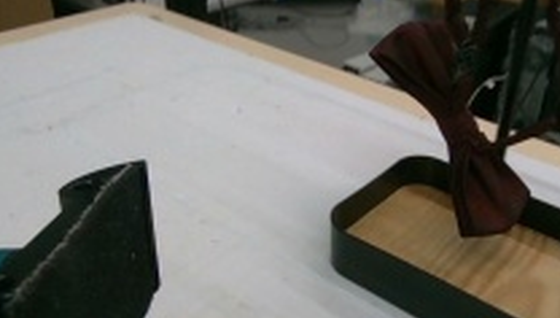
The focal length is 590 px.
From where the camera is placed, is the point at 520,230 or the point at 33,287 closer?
the point at 33,287

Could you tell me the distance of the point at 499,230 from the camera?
301 millimetres

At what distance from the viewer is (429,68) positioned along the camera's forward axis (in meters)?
0.30

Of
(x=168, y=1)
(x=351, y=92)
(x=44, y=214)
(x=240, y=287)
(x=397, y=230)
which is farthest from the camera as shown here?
(x=168, y=1)

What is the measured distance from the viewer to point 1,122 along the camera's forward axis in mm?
467

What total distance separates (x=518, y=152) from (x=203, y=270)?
27.3 centimetres

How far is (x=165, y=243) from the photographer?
1.107ft

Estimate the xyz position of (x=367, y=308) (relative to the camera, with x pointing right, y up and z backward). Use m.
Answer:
(0.045, -0.075, -0.291)

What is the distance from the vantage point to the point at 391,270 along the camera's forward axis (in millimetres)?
282

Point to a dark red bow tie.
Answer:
(472, 146)

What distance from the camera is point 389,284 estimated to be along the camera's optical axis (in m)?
0.29

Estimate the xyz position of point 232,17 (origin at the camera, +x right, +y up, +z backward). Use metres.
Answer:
(-0.211, 0.653, -2.741)

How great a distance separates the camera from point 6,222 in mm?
357

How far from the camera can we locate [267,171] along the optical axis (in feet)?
1.33

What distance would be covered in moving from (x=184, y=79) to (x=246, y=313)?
295mm

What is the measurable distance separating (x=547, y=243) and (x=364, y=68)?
5.150 feet

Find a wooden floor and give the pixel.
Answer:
(405, 251)

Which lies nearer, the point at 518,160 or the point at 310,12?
the point at 518,160

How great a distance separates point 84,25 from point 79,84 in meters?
0.16
